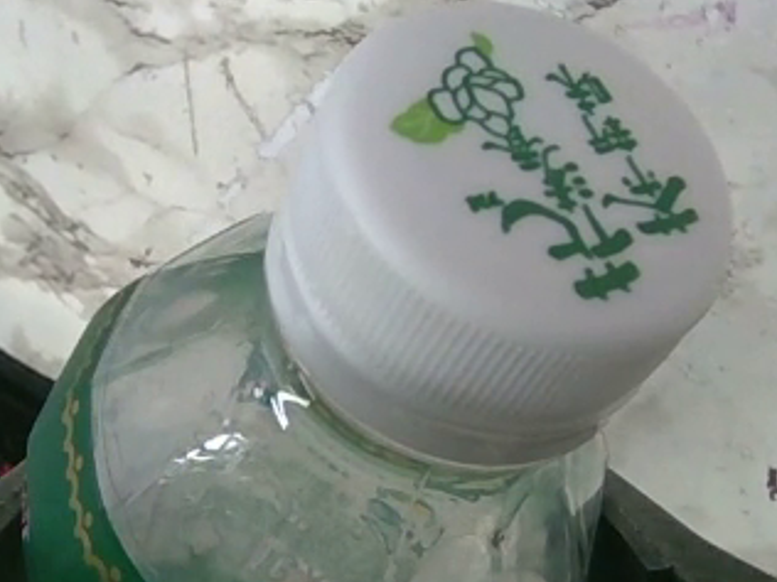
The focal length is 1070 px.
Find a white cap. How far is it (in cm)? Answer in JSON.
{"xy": [502, 222], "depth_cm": 7.9}
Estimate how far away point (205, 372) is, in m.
0.101
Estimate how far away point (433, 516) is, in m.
0.099
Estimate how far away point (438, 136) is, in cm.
8.2
